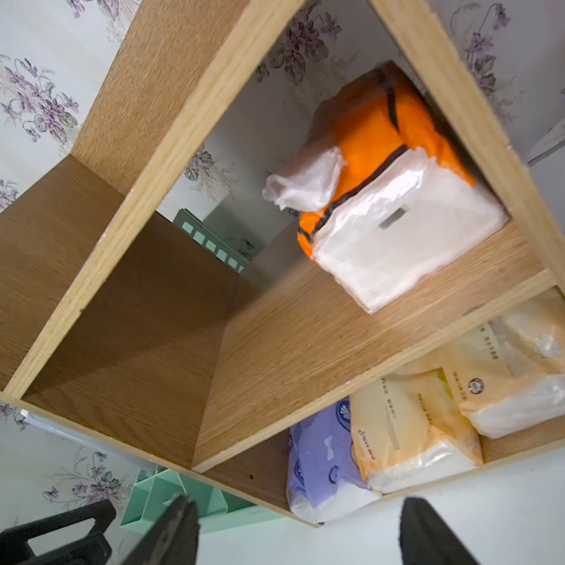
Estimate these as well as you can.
planar end effector move to the orange pack near (379,115) (mm; use signs: + is left and down)	[-47, -90]
fingers to the orange pack near (379,115) forward along the tool axis (mm)	156
